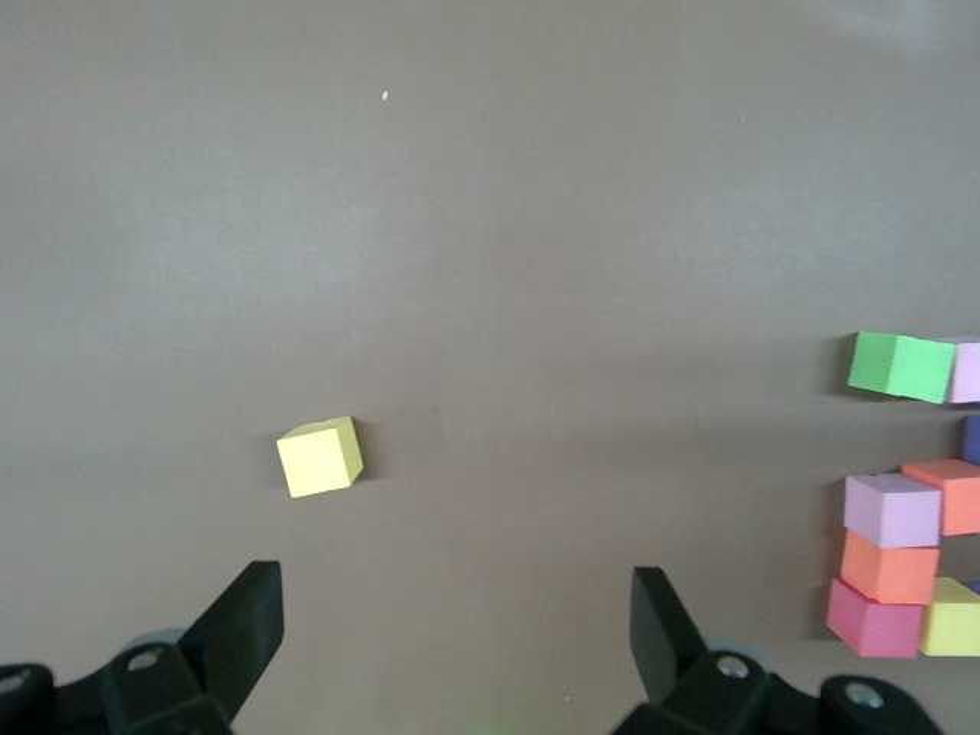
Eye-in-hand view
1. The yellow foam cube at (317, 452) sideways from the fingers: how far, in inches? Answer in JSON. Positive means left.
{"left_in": 6.4}
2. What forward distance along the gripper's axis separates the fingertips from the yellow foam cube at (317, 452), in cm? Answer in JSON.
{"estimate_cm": 40.8}
